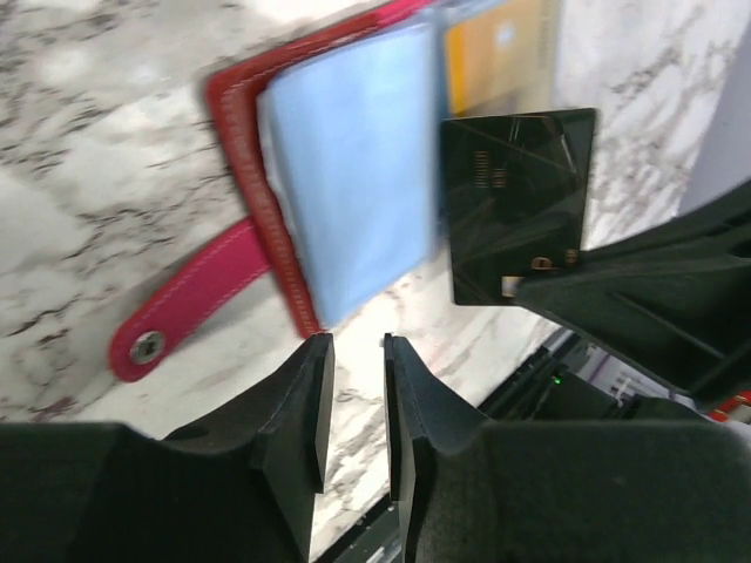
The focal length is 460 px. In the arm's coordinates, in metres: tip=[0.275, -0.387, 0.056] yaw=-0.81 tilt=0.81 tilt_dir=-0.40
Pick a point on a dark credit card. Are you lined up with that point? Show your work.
Dark credit card: at (514, 170)
Going straight down, the gripper lands at: (298, 303)
Error right in the picture: about 0.076 m
Error up in the picture: about 0.041 m
Picture right, in the arm's axes = (cos(yaw), sin(yaw)) = (cos(-0.81), sin(-0.81)) = (0.689, -0.724)
Picture up, in the arm's axes = (-sin(yaw), cos(yaw)) = (0.724, 0.689)
Move = error right * picture right + error up * picture up = 0.076 * (0.689, -0.724) + 0.041 * (0.724, 0.689) = (0.082, -0.027) m
Target = tip + move = (0.275, -0.387) + (0.082, -0.027) = (0.357, -0.414) m
Distance to move = sqrt(0.082^2 + (-0.027)^2) = 0.086 m
Lined up (within 0.02 m)? 0.086 >= 0.02, so no
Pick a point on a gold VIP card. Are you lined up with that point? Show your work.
Gold VIP card: at (501, 49)
Going straight down, the gripper lands at: (298, 303)
Error right in the picture: about 0.084 m
Error up in the picture: about 0.079 m
Picture right, in the arm's axes = (cos(yaw), sin(yaw)) = (cos(-0.81), sin(-0.81)) = (0.689, -0.724)
Picture up, in the arm's axes = (-sin(yaw), cos(yaw)) = (0.724, 0.689)
Move = error right * picture right + error up * picture up = 0.084 * (0.689, -0.724) + 0.079 * (0.724, 0.689) = (0.115, -0.006) m
Target = tip + move = (0.275, -0.387) + (0.115, -0.006) = (0.390, -0.393) m
Distance to move = sqrt(0.115^2 + (-0.006)^2) = 0.115 m
Lined up (within 0.02 m)? 0.115 >= 0.02, so no
